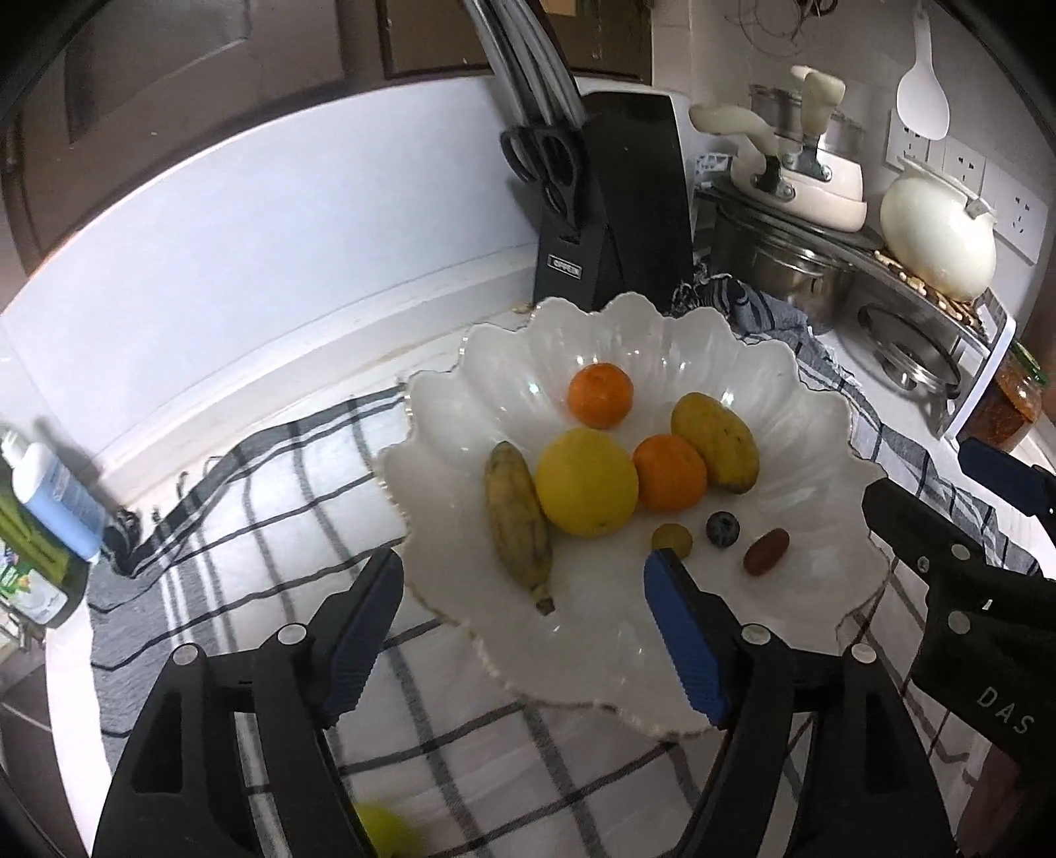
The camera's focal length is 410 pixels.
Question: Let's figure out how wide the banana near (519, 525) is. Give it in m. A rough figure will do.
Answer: 0.03 metres

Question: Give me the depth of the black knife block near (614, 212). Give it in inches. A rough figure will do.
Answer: 11 inches

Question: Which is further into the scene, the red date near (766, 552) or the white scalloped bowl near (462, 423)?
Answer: The white scalloped bowl

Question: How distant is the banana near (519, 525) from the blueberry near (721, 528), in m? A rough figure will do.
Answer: 0.12 metres

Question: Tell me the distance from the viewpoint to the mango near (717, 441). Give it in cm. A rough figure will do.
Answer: 23 centimetres

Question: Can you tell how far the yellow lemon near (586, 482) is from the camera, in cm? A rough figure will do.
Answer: 20 centimetres

